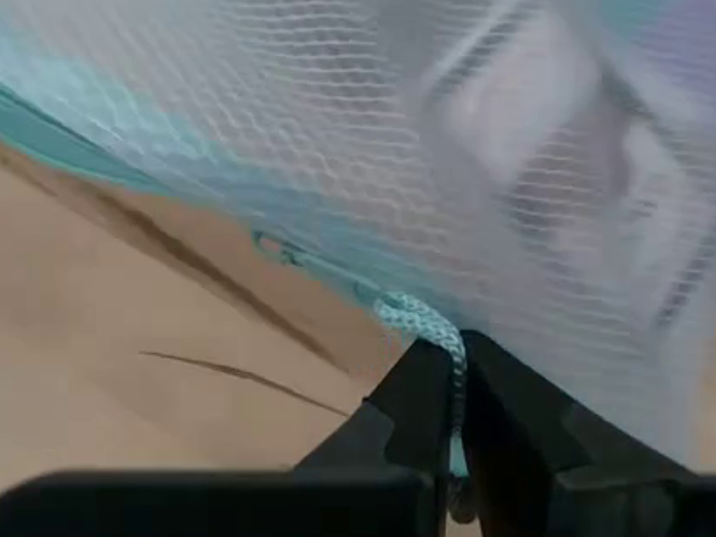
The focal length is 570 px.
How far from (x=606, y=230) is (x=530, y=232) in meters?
0.025

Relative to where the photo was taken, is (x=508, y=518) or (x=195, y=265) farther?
(x=195, y=265)

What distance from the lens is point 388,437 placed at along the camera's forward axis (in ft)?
0.212

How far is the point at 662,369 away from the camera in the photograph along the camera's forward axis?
0.524 ft

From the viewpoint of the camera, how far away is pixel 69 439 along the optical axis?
178mm

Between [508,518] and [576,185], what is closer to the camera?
[508,518]

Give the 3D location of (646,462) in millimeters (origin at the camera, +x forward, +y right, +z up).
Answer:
(58, 30, -20)

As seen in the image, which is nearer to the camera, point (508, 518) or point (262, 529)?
point (262, 529)

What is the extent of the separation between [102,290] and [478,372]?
145 millimetres

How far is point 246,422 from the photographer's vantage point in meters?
0.174

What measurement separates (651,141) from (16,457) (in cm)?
22.1

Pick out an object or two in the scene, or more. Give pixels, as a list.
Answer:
- mesh (548, 137)

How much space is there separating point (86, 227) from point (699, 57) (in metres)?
0.215

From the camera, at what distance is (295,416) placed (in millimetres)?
173

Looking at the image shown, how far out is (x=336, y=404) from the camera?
0.172 metres

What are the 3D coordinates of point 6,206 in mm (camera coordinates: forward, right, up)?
(202, -119, 21)

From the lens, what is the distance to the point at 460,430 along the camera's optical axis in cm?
9.3

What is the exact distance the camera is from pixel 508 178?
0.558 feet
